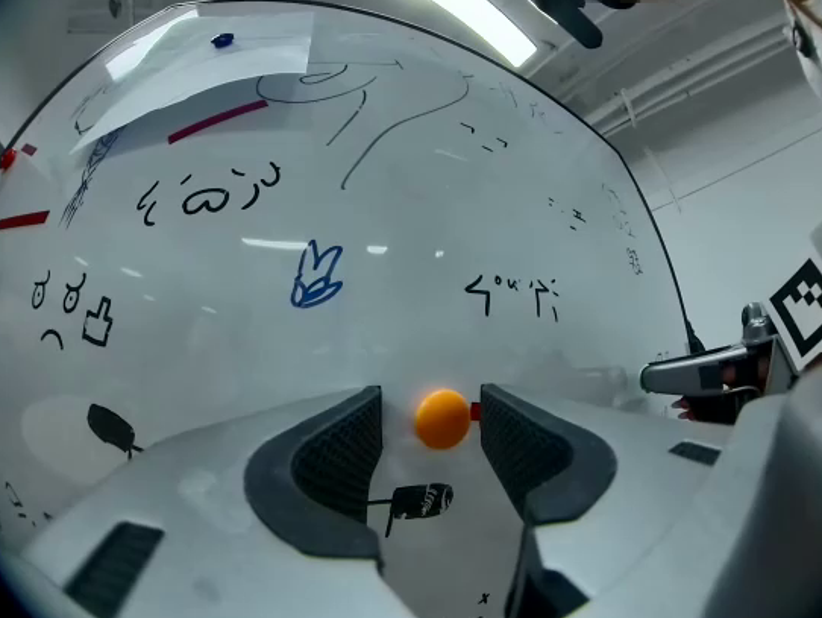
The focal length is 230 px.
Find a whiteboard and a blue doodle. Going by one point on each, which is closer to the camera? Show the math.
Whiteboard: at (396, 176), depth ≈ 15.3 cm
Blue doodle: at (316, 274), depth ≈ 11.1 cm
Compare the depths: 11.1 < 15.3
Closer to the camera: blue doodle
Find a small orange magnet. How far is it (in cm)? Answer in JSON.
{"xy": [440, 419], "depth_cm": 10.2}
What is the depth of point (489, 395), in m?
0.104
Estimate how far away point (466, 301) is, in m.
0.140
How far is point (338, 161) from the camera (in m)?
0.140
